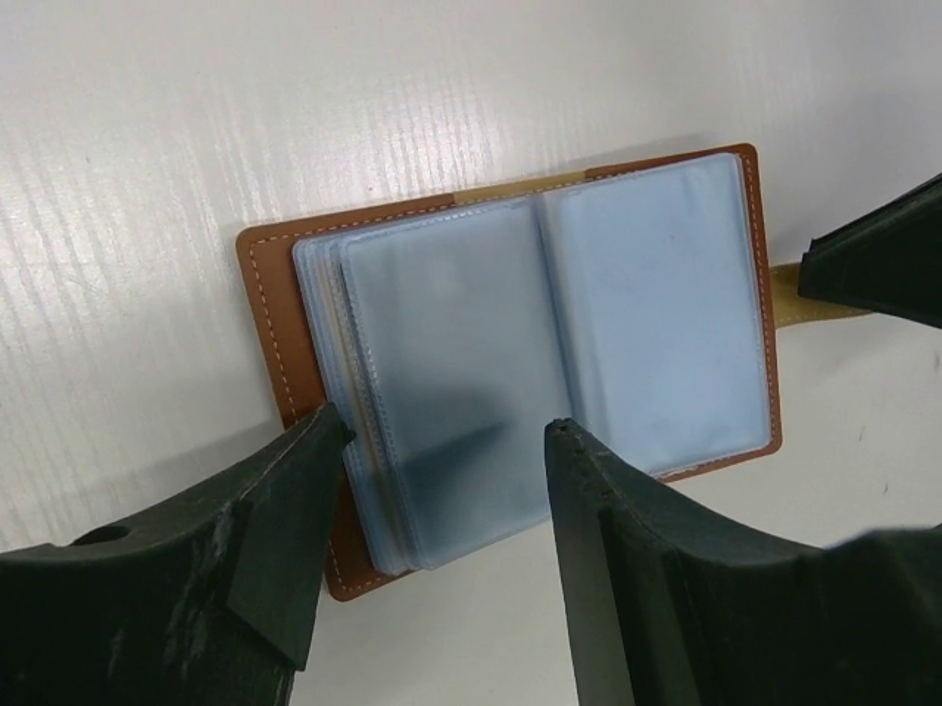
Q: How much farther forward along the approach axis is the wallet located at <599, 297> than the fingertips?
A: 4.3 centimetres.
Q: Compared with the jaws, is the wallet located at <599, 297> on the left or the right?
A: Right.
